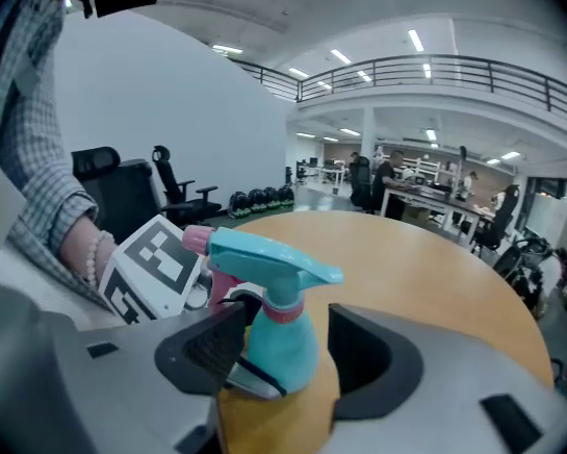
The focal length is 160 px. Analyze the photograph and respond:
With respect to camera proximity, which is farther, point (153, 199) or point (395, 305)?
point (153, 199)

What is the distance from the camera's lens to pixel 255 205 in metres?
2.73

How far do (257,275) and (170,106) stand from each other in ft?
7.83

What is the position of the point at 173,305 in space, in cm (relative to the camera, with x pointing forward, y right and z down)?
(8.7, -7.5, 5.3)

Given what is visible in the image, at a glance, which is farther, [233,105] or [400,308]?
[233,105]

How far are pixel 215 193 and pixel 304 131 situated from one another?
3882 mm

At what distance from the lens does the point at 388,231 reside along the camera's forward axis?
1.859 ft

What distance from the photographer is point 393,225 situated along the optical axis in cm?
62.7

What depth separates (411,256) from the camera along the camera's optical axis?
15.81 inches

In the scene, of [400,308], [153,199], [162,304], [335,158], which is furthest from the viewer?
[335,158]

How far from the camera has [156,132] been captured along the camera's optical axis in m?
1.39

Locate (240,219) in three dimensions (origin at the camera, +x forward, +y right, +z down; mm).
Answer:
(2529, -701, -130)

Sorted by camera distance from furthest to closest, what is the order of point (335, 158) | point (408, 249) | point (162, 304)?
1. point (335, 158)
2. point (408, 249)
3. point (162, 304)

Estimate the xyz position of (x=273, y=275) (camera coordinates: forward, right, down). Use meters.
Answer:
(0.096, -0.006, 0.030)

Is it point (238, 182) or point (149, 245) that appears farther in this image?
point (238, 182)

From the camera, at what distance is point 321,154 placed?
465.6 cm

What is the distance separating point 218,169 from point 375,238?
230.3cm

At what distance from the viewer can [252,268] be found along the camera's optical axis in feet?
0.31

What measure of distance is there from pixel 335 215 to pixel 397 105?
3597 millimetres

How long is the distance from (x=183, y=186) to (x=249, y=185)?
45.61 inches

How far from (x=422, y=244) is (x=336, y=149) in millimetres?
4900

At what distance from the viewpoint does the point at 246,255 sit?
0.09 m

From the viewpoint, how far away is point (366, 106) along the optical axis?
111.96 inches
